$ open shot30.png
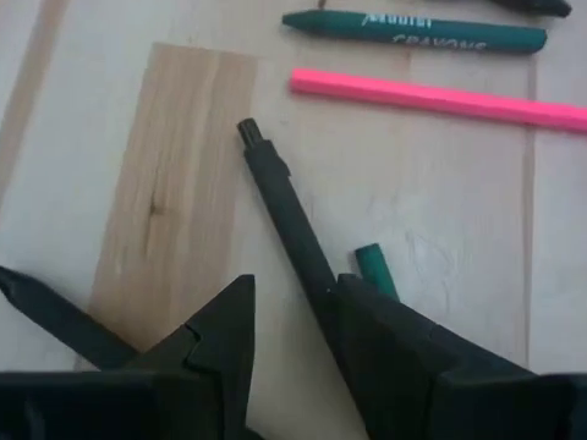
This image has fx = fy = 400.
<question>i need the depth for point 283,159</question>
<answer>The camera is 5.1 inches from point 283,159.</answer>
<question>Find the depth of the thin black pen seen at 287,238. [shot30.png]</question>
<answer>Approximately 4.8 inches.</answer>
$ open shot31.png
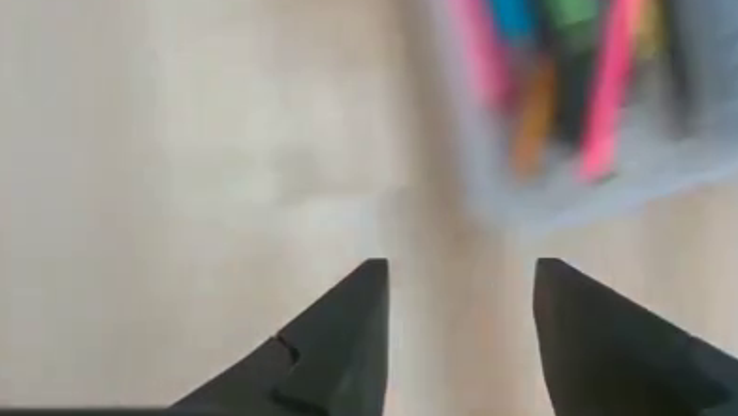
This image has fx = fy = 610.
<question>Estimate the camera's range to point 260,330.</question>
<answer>The camera is 7.9 inches from point 260,330.</answer>
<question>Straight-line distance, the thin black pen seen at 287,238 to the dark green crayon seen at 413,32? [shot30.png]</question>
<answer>approx 3.3 inches</answer>
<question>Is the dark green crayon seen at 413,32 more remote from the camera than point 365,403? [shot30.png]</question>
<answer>Yes</answer>
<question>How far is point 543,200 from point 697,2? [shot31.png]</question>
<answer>My estimate is 4.1 inches.</answer>
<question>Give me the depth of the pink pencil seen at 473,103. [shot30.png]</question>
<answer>Somewhere near 5.3 inches.</answer>
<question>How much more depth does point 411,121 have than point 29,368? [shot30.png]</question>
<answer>Something like 1.0 inches.</answer>
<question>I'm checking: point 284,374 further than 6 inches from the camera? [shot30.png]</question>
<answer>No</answer>
